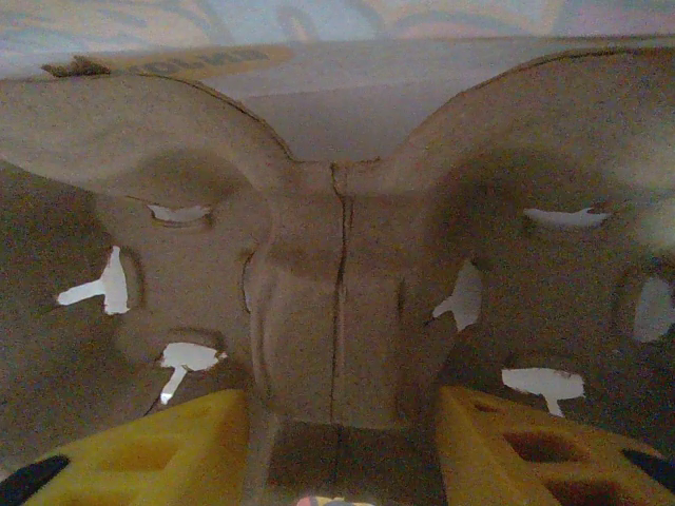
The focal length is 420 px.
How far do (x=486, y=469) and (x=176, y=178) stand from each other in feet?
0.27

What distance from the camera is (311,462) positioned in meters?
0.08

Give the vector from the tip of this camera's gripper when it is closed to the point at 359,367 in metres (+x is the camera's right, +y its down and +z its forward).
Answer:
(0.003, -0.014, -0.016)

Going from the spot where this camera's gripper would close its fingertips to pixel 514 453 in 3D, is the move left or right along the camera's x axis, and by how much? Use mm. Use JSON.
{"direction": "right", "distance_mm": 26}

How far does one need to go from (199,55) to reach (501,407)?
0.401 ft

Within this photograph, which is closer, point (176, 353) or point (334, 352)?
point (334, 352)

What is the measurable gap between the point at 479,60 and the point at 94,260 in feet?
0.38

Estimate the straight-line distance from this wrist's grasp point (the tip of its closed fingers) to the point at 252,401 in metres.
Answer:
0.02

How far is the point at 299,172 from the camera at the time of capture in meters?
0.08

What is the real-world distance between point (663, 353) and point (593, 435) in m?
0.05

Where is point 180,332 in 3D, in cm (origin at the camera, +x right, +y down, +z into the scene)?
(-4.1, 2.1, 11.1)

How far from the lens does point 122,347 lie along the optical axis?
0.376ft

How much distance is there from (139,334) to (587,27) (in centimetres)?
13.8

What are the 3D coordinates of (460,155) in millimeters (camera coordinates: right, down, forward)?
(22, -17, 72)

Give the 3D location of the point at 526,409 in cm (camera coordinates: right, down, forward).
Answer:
(3.6, 2.9, 7.6)

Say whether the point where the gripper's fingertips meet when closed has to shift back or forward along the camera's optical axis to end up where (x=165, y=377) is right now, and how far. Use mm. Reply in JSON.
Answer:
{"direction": "forward", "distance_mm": 19}

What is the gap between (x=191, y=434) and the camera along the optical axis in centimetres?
6.9

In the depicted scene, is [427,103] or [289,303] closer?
[289,303]

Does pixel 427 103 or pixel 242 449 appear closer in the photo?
pixel 242 449

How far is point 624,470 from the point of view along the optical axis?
0.188 ft

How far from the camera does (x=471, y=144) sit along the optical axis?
0.231 ft

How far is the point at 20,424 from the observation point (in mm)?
98

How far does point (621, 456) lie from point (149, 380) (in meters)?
0.11

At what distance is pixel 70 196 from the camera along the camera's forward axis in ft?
0.34

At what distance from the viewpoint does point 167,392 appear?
11.0cm
